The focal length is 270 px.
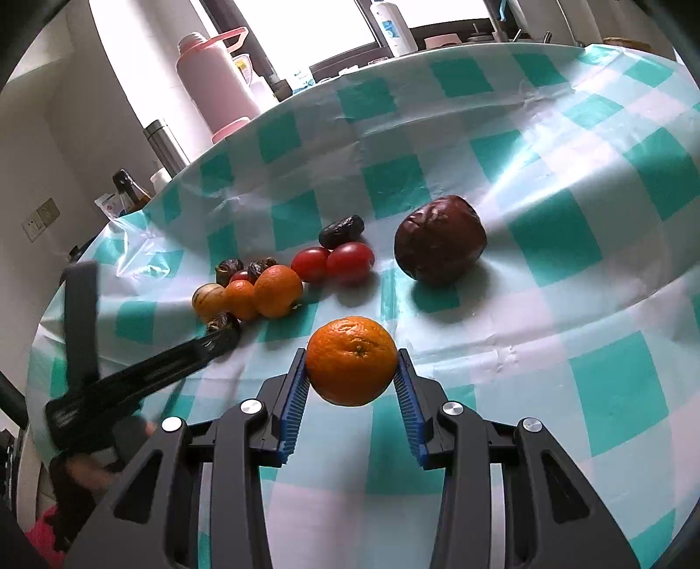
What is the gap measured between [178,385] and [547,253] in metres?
0.353

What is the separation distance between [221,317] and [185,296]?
92 mm

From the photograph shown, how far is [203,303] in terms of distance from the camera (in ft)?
0.827

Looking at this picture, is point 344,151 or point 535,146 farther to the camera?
point 344,151

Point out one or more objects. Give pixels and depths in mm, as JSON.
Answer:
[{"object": "bench", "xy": [569, 219], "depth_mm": 134}]

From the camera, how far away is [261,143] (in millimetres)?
287

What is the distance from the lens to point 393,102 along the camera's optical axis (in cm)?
23.4

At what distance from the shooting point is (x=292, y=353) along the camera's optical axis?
0.662ft

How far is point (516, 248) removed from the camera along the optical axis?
167 millimetres

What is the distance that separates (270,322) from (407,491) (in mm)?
187

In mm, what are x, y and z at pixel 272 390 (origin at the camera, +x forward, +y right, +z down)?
(81, -26, 33)

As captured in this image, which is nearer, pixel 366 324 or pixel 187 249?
pixel 366 324

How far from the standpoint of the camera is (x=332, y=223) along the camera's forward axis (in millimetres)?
243

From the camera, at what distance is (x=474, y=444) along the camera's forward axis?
2.12 inches

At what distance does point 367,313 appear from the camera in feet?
0.657

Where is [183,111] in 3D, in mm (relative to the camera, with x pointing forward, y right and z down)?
(602, -546, -579)

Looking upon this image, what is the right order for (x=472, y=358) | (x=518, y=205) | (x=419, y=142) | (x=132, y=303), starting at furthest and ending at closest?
(x=132, y=303)
(x=419, y=142)
(x=518, y=205)
(x=472, y=358)

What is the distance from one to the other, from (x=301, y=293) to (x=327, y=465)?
142 millimetres
